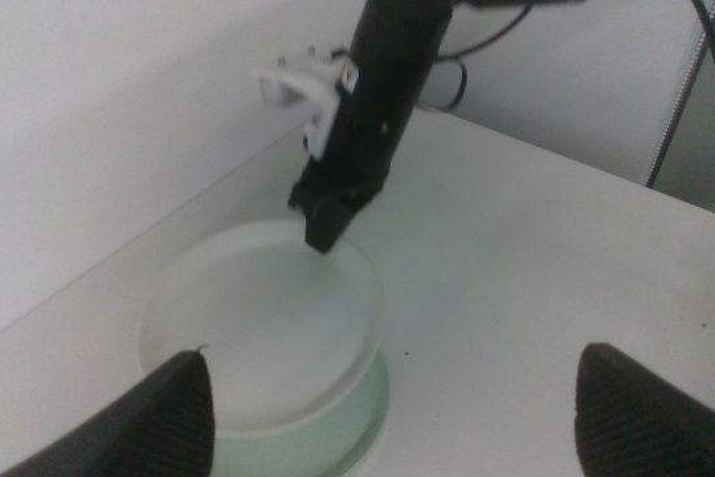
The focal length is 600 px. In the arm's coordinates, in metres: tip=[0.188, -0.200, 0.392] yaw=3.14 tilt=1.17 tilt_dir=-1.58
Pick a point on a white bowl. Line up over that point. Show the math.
White bowl: at (262, 333)
Spot straight below the gripper: below the image
Error right in the image: about -0.096 m
Error up in the image: about 0.240 m
Image right, in the arm's axes = (cos(yaw), sin(yaw)) = (cos(3.14), sin(3.14)) = (-1.000, 0.002)
Image up, in the arm's axes = (-sin(yaw), cos(yaw)) = (-0.002, -1.000)
Move = error right * image right + error up * image up = -0.096 * (-1.000, 0.002) + 0.240 * (-0.002, -1.000) = (0.096, -0.240) m
Goal = tip + move = (0.188, -0.200) + (0.096, -0.240) = (0.284, -0.440) m
Length of the move = sqrt(0.096^2 + (-0.240)^2) = 0.258 m
Lined up before moving (within 0.02 m)? 0.258 >= 0.02, so no
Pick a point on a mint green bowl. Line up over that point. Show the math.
Mint green bowl: at (368, 411)
Spot straight below the gripper: below the image
Error right in the image: about -0.011 m
Error up in the image: about 0.220 m
Image right, in the arm's axes = (cos(yaw), sin(yaw)) = (cos(3.14), sin(3.14)) = (-1.000, 0.002)
Image up, in the arm's axes = (-sin(yaw), cos(yaw)) = (-0.002, -1.000)
Move = error right * image right + error up * image up = -0.011 * (-1.000, 0.002) + 0.220 * (-0.002, -1.000) = (0.011, -0.220) m
Goal = tip + move = (0.188, -0.200) + (0.011, -0.220) = (0.199, -0.420) m
Length of the move = sqrt(0.011^2 + (-0.220)^2) = 0.220 m
Lined up before moving (within 0.02 m)? 0.220 >= 0.02, so no
